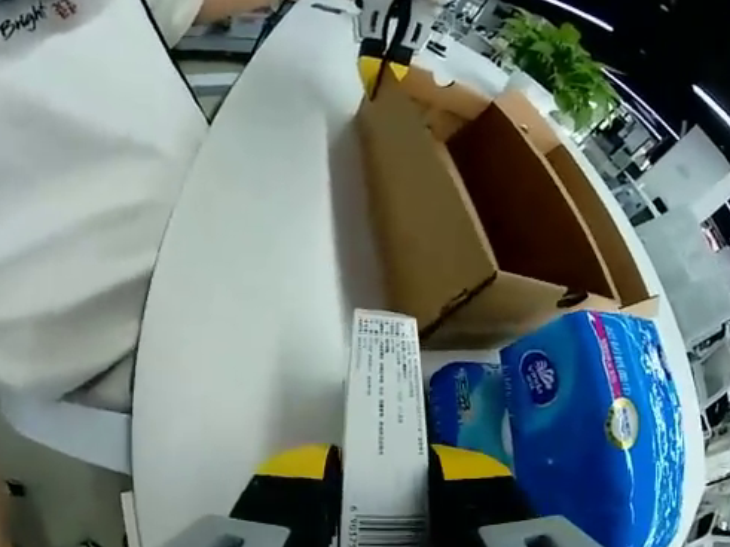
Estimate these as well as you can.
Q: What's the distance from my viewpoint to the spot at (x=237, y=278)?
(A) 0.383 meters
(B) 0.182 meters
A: (B)
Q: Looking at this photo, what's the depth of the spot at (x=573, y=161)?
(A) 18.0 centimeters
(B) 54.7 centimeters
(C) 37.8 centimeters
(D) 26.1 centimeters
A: (C)
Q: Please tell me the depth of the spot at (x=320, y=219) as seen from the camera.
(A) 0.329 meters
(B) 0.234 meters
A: (B)
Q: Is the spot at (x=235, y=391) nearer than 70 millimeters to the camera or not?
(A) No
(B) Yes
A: (A)
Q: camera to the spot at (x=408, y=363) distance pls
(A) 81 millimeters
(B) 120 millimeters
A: (B)
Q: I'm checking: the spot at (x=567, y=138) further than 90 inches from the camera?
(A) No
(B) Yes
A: (A)
